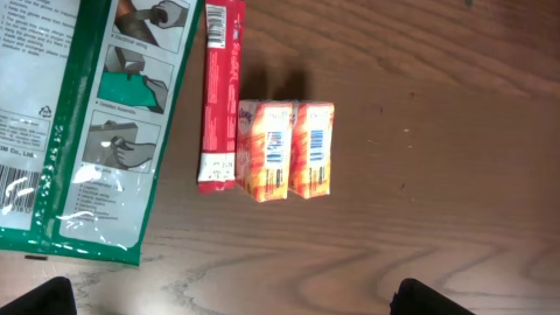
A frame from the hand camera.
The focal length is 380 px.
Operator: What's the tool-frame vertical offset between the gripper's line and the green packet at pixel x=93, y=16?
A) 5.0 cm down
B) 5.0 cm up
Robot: B
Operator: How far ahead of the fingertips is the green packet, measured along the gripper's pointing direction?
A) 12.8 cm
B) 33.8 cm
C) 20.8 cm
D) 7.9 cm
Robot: C
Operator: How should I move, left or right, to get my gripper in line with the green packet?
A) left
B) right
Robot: A
